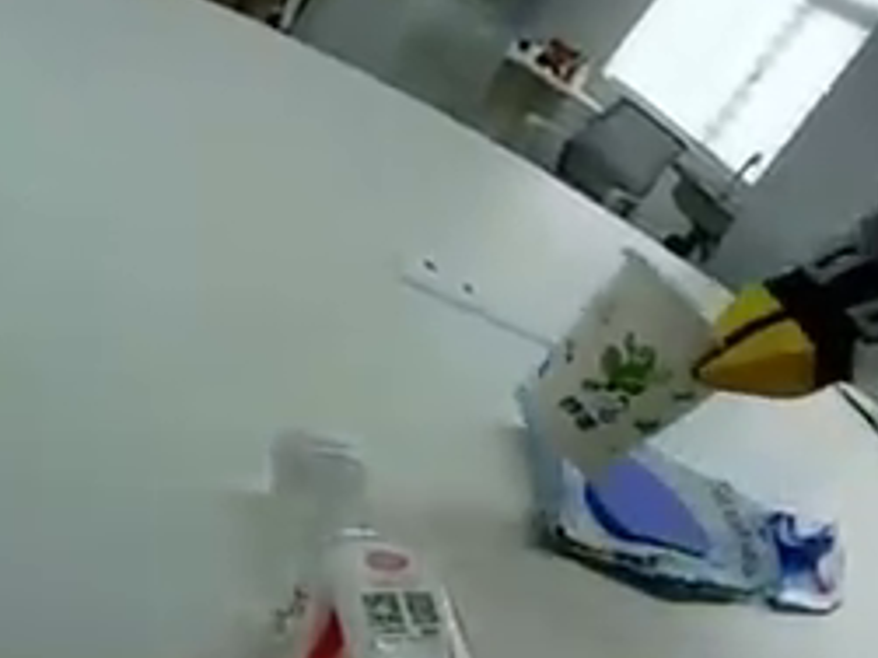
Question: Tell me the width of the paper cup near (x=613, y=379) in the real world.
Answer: It's about 58 mm across.

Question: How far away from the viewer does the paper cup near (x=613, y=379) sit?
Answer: Depth: 293 mm.

